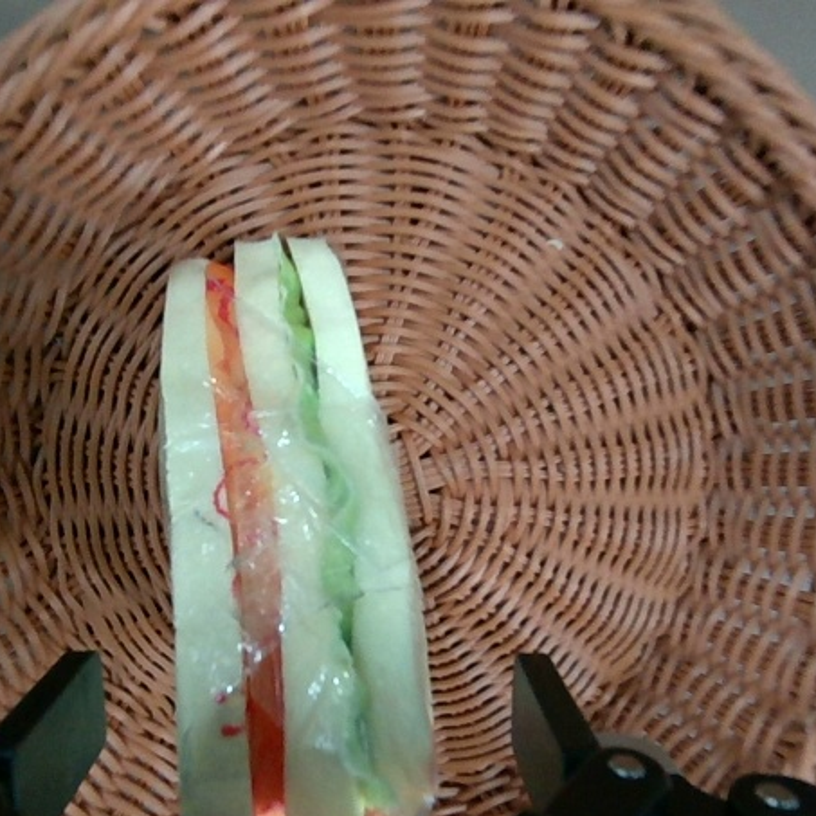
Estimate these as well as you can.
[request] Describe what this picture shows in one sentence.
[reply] A sandwich in clear plastic wrap, with orange-red and green layers between white bread, lies in a brown wicker basket between the dark fingers of a gripper.
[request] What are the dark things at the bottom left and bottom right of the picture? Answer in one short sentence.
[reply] They are the fingers of a gripper.
[request] How far does the camera sit from the sandwich @ <290, 597>, in metres? Return JSON.
[reply] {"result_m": 0.134}
[request] Move the jaws to point at the sandwich @ <290, 597>: how far each way, in metres? Return JSON. Positive means right and up.
[reply] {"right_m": -0.002, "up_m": 0.027}
[request] Could you estimate how far the round reddish-brown woven wicker basket @ <647, 453> is from the fingertips of the gripper, in metres? Return JSON.
[reply] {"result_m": 0.123}
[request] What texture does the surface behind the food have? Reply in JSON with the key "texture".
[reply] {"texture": "woven"}
